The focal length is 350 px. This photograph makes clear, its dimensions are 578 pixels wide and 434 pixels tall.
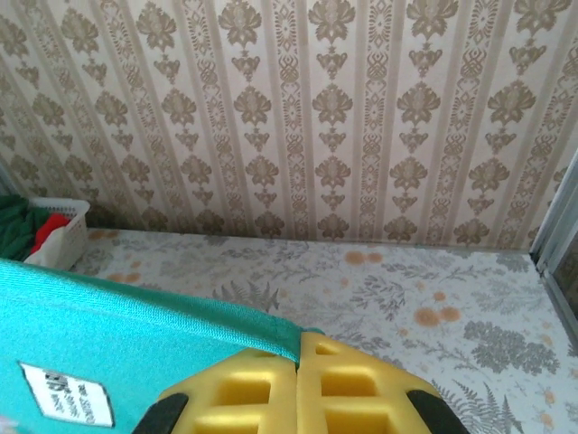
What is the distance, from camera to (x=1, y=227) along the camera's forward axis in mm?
690

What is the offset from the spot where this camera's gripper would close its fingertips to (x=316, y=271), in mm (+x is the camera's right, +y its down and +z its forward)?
(48, 73, 606)

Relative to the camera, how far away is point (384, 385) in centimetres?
6.5

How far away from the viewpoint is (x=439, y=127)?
59.6 cm

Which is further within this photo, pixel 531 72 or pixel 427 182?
pixel 427 182

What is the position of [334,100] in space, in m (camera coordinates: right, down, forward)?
(0.073, -0.196, 0.596)

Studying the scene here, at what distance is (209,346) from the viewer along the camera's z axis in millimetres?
105

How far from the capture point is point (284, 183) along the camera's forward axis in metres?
0.72

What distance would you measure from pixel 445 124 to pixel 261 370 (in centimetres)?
61.1

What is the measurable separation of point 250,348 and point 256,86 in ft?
1.91

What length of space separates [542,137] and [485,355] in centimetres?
36.6

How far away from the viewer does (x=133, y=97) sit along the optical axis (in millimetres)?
651

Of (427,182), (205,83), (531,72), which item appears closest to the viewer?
(531,72)

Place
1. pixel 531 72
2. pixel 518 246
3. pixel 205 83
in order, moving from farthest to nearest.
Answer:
pixel 518 246, pixel 205 83, pixel 531 72

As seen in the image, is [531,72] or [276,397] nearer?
[276,397]

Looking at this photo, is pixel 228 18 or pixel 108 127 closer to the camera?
pixel 228 18

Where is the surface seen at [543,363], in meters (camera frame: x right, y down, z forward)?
(0.376, 0.220, 0.520)

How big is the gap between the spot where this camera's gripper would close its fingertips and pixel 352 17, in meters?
0.54

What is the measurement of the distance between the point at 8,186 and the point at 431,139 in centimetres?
95.0

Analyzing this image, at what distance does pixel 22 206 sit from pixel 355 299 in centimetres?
71.9

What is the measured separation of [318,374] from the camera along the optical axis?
2.72 inches

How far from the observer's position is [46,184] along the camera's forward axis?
82.7 centimetres

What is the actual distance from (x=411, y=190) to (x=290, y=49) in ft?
1.11

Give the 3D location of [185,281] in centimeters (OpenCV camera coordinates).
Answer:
(-21.3, 13.0, 70.7)

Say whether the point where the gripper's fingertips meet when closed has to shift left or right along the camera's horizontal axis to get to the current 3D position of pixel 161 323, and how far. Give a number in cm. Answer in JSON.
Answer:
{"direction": "left", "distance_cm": 3.1}

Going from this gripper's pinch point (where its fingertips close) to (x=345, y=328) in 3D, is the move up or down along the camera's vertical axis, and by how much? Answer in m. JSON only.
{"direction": "down", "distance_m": 0.153}

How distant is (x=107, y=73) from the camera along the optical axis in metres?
0.63
